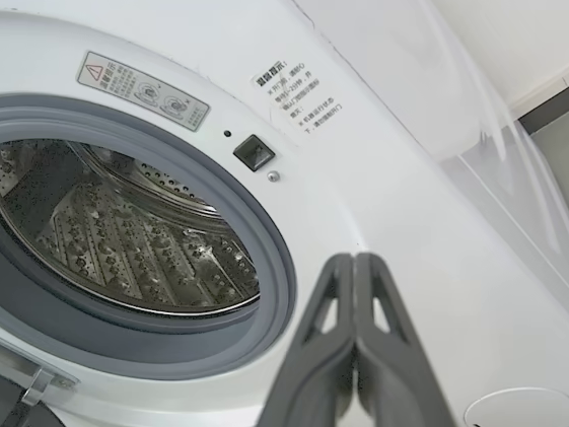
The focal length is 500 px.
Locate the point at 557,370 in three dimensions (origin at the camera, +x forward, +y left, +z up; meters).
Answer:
(0.440, -0.259, -0.150)

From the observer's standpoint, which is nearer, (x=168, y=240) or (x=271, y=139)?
(x=271, y=139)

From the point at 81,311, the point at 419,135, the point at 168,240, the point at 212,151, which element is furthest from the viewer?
the point at 168,240

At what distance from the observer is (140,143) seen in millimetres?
374

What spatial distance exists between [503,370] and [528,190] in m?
0.21

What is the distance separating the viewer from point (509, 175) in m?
0.49

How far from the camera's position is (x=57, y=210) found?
2.544 feet

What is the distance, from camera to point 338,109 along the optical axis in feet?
1.01

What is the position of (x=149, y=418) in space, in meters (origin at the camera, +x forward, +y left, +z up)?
(0.625, 0.165, -0.252)

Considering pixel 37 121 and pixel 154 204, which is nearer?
pixel 37 121

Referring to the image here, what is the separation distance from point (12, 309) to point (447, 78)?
51.1 centimetres

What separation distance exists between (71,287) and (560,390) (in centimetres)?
56.1

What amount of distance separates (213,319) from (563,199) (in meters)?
0.57

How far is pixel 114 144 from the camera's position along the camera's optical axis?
37.8cm

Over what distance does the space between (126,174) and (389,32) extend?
0.62 m

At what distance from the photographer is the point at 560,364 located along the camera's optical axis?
1.423 feet

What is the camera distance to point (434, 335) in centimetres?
43.0

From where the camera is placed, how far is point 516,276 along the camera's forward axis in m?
0.37

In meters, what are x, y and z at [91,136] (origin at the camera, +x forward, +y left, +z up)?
(0.376, 0.135, 0.054)

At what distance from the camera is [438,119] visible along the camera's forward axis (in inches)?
15.30

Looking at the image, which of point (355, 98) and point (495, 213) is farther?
point (495, 213)

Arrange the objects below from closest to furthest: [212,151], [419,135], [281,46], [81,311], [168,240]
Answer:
[281,46] → [419,135] → [212,151] → [81,311] → [168,240]

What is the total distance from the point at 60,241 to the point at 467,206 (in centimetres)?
61.6
